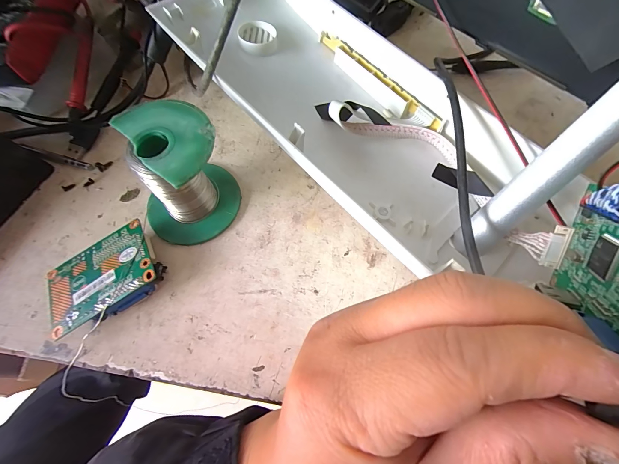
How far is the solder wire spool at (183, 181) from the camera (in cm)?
19.2
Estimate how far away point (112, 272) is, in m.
0.178
